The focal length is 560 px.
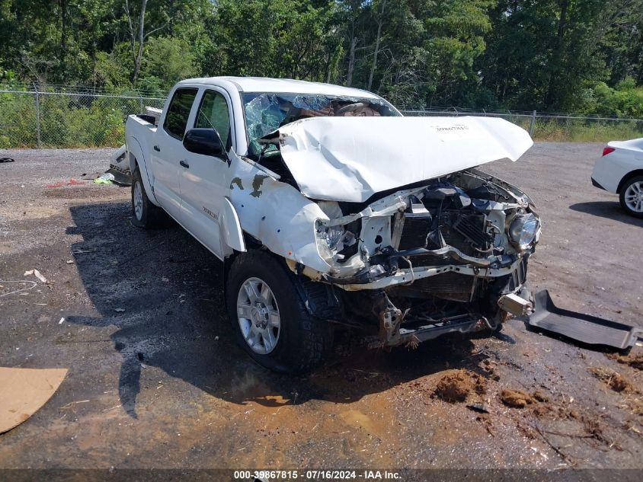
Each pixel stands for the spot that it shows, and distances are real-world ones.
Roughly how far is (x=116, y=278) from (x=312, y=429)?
3219mm

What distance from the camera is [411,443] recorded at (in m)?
3.42

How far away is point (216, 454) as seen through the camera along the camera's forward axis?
325 cm

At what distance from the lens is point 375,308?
146 inches

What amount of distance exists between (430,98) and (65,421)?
31.1 metres

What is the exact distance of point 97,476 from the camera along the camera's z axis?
304cm

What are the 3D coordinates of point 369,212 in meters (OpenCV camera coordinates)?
(0.32, -0.19, 3.67)

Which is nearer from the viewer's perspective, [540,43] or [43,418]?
[43,418]

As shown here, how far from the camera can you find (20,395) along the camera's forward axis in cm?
373

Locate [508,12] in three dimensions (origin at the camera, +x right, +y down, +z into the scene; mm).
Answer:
(12704, -15522, 37884)

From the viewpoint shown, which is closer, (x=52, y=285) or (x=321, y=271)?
(x=321, y=271)

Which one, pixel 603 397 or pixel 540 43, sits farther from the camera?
pixel 540 43

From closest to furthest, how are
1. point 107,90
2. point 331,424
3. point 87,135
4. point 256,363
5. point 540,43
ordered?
point 331,424, point 256,363, point 87,135, point 107,90, point 540,43

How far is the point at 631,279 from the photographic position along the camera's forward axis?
6612 millimetres

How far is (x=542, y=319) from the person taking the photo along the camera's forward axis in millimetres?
5228

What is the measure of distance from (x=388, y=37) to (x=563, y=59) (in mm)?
14383

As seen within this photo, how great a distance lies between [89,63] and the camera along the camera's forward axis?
2573cm

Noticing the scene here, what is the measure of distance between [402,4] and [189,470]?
2762cm

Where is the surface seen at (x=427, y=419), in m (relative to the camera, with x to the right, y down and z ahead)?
(0.69, 1.18, 3.66)

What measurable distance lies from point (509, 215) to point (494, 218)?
0.13m

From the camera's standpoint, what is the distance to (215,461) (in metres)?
3.20

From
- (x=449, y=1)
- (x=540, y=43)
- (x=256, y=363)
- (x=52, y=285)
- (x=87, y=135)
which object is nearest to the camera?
(x=256, y=363)

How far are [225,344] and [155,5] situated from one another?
25603 mm
